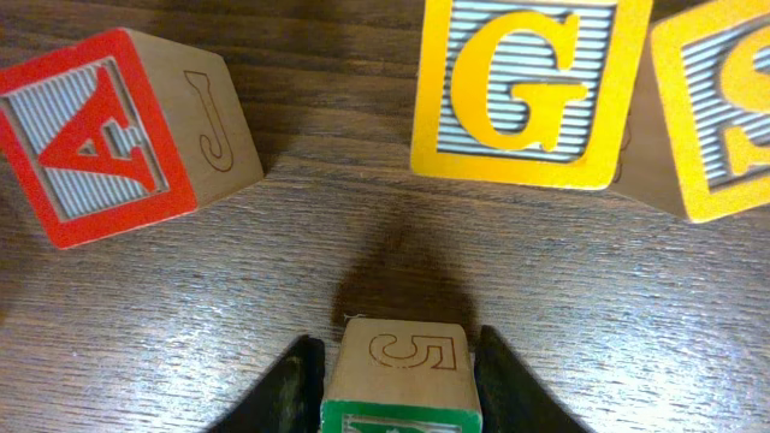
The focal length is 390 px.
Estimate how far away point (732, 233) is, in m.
0.089
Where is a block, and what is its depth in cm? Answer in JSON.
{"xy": [126, 143], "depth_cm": 6.5}
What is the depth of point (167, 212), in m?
0.066
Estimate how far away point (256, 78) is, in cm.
9.0
